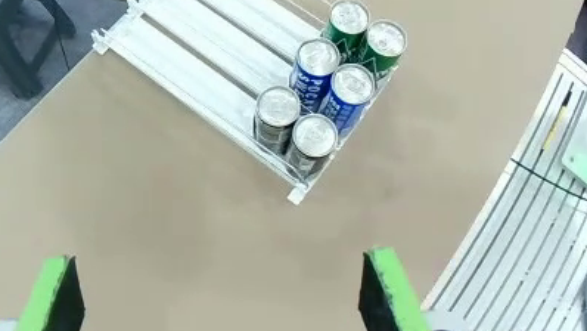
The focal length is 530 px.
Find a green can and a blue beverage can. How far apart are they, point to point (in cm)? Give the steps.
Green can: pixel (348, 18), depth ≈ 63.8 cm
Blue beverage can: pixel (319, 56), depth ≈ 61.7 cm
Gap across the image ≈ 6.5 cm
Depth gap = 63.8 − 61.7 = 2.1 cm
Total distance = √(gap across the image² + depth gap²) = √(6.5² + 2.1²) = 6.8 cm
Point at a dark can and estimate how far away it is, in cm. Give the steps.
Position in the image: (276, 104)
Edge pixels: (256, 110), (293, 124)
Span in the image = √((293 − 256)² + (124 − 110)²) = 40 px
Physical span ≈ 4.6 cm
Depth = focal length × physical span / span in the image = 530 × 4.6 / 40 = 61.0 cm
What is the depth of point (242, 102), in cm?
74.5
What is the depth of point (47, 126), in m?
0.740
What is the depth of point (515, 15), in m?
0.805
